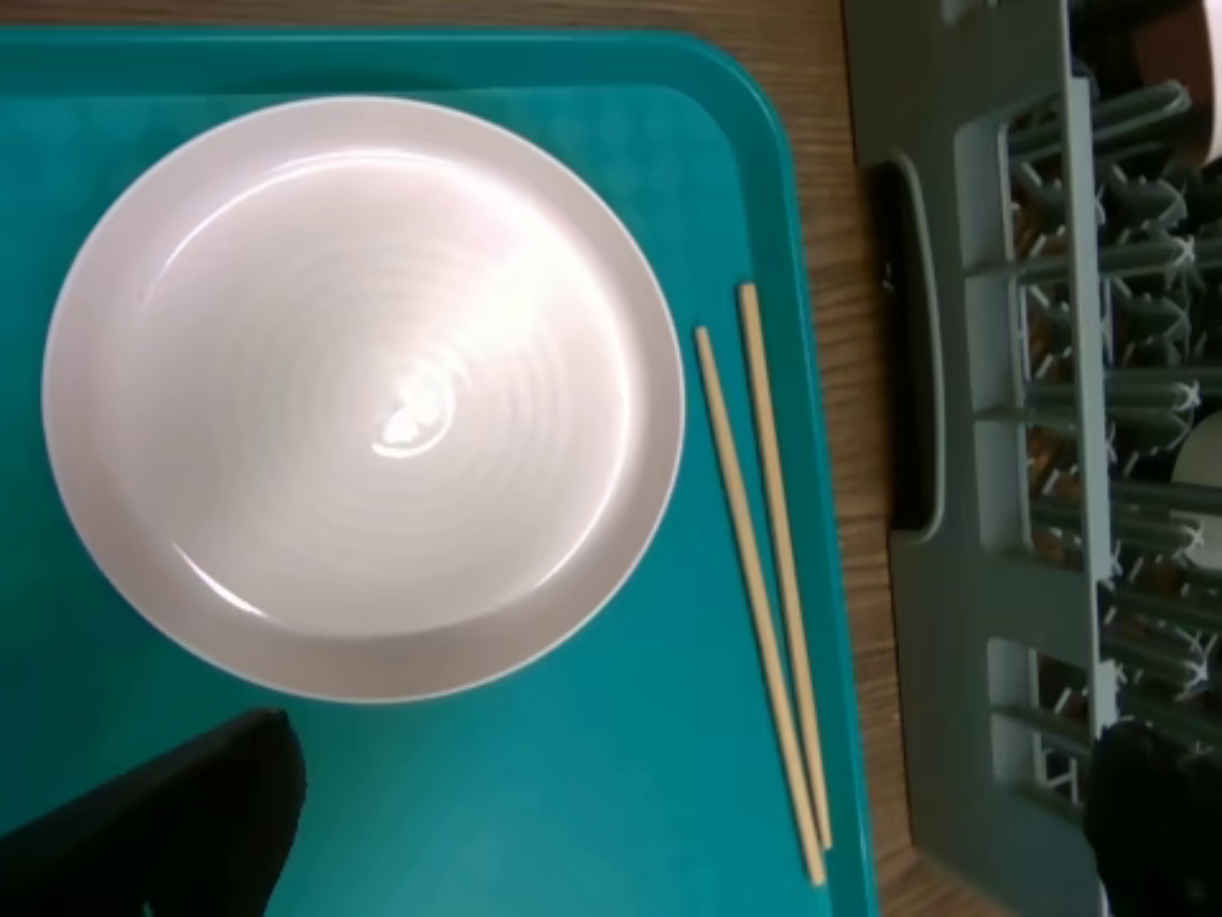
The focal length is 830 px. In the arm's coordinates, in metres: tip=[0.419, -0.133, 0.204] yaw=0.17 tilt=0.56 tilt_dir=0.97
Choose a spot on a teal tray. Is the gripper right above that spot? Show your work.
Teal tray: pixel (568, 790)
Going straight down, the gripper lands at: (453, 524)
Error right in the picture ≈ 0.041 m
Error up in the picture ≈ -0.102 m
Picture right, in the arm's axes = (cos(yaw), sin(yaw)) = (cos(0.17), sin(0.17)) = (0.986, 0.169)
Picture up, in the arm's axes = (-sin(yaw), cos(yaw)) = (-0.169, 0.986)
Move = error right × picture right + error up × picture up = 0.041 × (0.986, 0.169) + (-0.102) × (-0.169, 0.986) = (0.058, -0.094) m
New position = tip + move = (0.419, -0.133) + (0.058, -0.094) = (0.477, -0.227) m
Distance to move = √(0.058² + (-0.094)²) = 0.110 m
Lined up (within 0.02 m)? 0.110 ≥ 0.02, so no
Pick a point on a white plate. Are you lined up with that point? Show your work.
White plate: pixel (365, 373)
Going straight down, the gripper lands at: (453, 524)
Error right in the picture ≈ -0.027 m
Error up in the picture ≈ 0.049 m
Picture right, in the arm's axes = (cos(yaw), sin(yaw)) = (cos(0.17), sin(0.17)) = (0.986, 0.169)
Picture up, in the arm's axes = (-sin(yaw), cos(yaw)) = (-0.169, 0.986)
Move = error right × picture right + error up × picture up = -0.027 × (0.986, 0.169) + 0.049 × (-0.169, 0.986) = (-0.035, 0.044) m
New position = tip + move = (0.419, -0.133) + (-0.035, 0.044) = (0.384, -0.089) m
Distance to move = √((-0.035)² + 0.044²) = 0.056 m
Lined up (within 0.02 m)? 0.056 ≥ 0.02, so no
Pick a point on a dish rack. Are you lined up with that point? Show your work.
Dish rack: pixel (1065, 281)
Going straight down, the gripper lands at: (453, 524)
Error right in the picture ≈ 0.179 m
Error up in the picture ≈ 0.081 m
Picture right, in the arm's axes = (cos(yaw), sin(yaw)) = (cos(0.17), sin(0.17)) = (0.986, 0.169)
Picture up, in the arm's axes = (-sin(yaw), cos(yaw)) = (-0.169, 0.986)
Move = error right × picture right + error up × picture up = 0.179 × (0.986, 0.169) + 0.081 × (-0.169, 0.986) = (0.163, 0.110) m
New position = tip + move = (0.419, -0.133) + (0.163, 0.110) = (0.582, -0.023) m
Distance to move = √(0.163² + 0.110²) = 0.197 m
Lined up (within 0.02 m)? 0.197 ≥ 0.02, so no
